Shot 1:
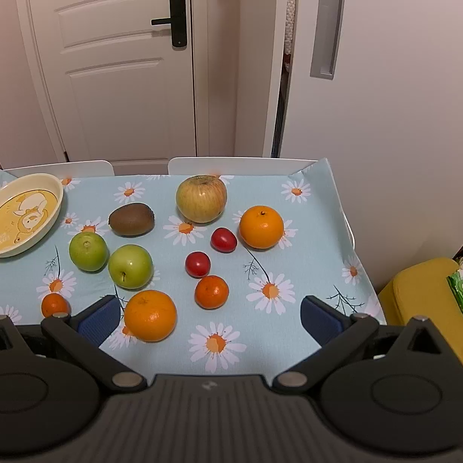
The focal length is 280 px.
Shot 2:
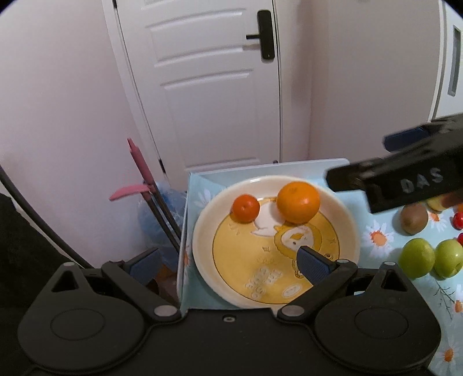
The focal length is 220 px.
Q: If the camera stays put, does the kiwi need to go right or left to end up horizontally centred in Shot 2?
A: left
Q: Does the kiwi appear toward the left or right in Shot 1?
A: left
